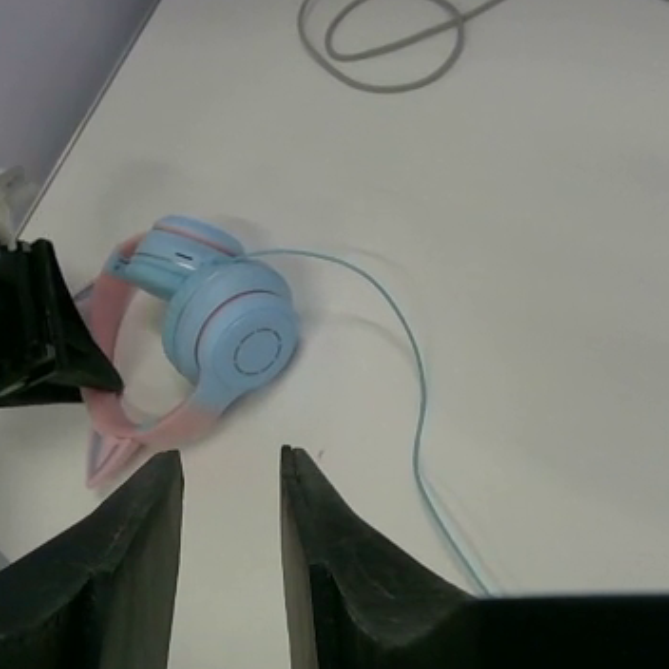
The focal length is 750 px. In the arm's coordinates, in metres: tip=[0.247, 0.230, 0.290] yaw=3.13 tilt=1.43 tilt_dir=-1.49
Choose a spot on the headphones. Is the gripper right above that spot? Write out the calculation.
Headphones: at (229, 335)
Going straight down, the gripper lands at: (564, 654)
Error right in the picture ≈ -0.138 m
Error up in the picture ≈ 0.182 m
Picture right, in the arm's axes = (cos(yaw), sin(yaw)) = (cos(3.13), sin(3.13)) = (-1.000, 0.012)
Picture up, in the arm's axes = (-sin(yaw), cos(yaw)) = (-0.012, -1.000)
Move = error right × picture right + error up × picture up = -0.138 × (-1.000, 0.012) + 0.182 × (-0.012, -1.000) = (0.136, -0.184) m
Goal = tip + move = (0.247, 0.230) + (0.136, -0.184) = (0.383, 0.046) m
Distance to move = √(0.136² + (-0.184)²) = 0.229 m
Lined up (within 0.02 m)? 0.229 ≥ 0.02, so no
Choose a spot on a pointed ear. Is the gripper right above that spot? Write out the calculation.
Pointed ear: at (111, 453)
Going straight down, the gripper lands at: (564, 654)
Error right in the picture ≈ -0.271 m
Error up in the picture ≈ 0.157 m
Picture right, in the arm's axes = (cos(yaw), sin(yaw)) = (cos(3.13), sin(3.13)) = (-1.000, 0.012)
Picture up, in the arm's axes = (-sin(yaw), cos(yaw)) = (-0.012, -1.000)
Move = error right × picture right + error up × picture up = -0.271 × (-1.000, 0.012) + 0.157 × (-0.012, -1.000) = (0.269, -0.160) m
Goal = tip + move = (0.247, 0.230) + (0.269, -0.160) = (0.516, 0.070) m
Distance to move = √(0.269² + (-0.160)²) = 0.313 m
Lined up (within 0.02 m)? 0.313 ≥ 0.02, so no
